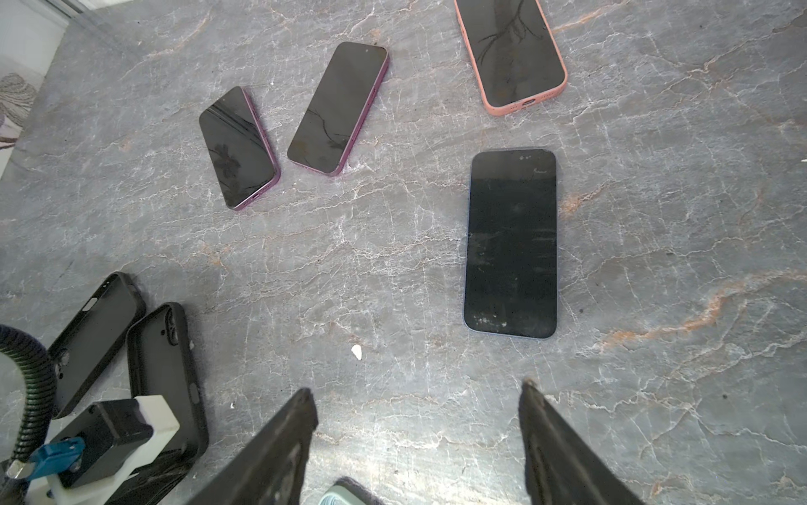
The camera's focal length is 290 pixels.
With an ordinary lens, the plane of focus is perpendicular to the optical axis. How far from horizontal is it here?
21 degrees.
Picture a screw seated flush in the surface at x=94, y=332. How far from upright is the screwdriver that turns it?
1 degree.
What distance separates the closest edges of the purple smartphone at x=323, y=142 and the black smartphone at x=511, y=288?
5.0 in.
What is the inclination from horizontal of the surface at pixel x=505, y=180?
2 degrees.
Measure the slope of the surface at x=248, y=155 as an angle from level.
2 degrees.
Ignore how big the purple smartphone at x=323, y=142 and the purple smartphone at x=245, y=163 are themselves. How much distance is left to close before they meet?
0.5 in.
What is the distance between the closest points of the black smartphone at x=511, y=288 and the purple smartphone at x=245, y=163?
8.2 in.
